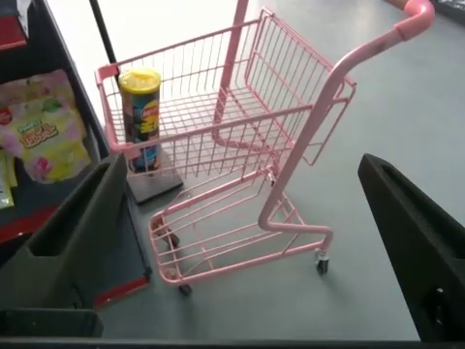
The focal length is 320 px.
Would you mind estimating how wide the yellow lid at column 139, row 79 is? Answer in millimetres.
I'd put it at 68 mm.

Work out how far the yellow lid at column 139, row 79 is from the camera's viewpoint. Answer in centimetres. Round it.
Close to 53 cm.

